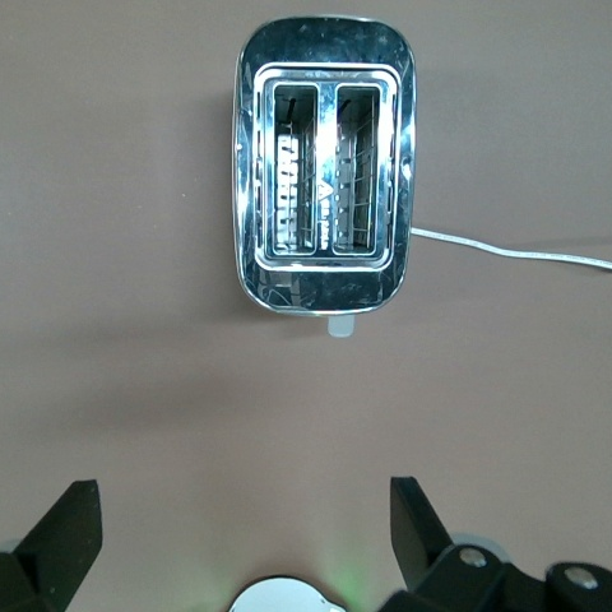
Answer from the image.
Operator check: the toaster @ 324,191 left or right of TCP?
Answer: right
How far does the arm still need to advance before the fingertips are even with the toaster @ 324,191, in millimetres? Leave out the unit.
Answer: 273
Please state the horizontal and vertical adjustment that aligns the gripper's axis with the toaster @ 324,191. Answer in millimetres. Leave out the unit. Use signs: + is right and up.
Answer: 52, 128
